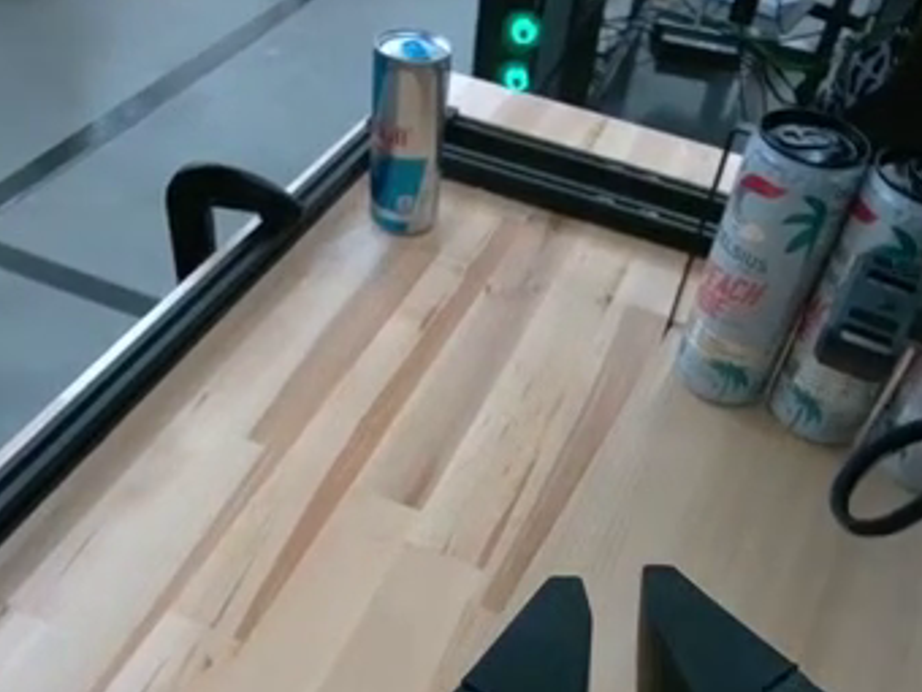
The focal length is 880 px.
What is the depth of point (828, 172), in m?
0.405
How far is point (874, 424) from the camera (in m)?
0.484
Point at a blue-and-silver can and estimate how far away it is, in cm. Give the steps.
Pixel: (408, 134)
Edge pixels: (396, 234), (414, 31)
Apparent size = √((414 - 396)² + (234 - 31)²) = 204 px
True size ≈ 14.2 cm
Depth = focal length · true size / apparent size = 880 · 14.2 / 204 = 61.3 cm
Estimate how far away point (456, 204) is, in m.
0.713
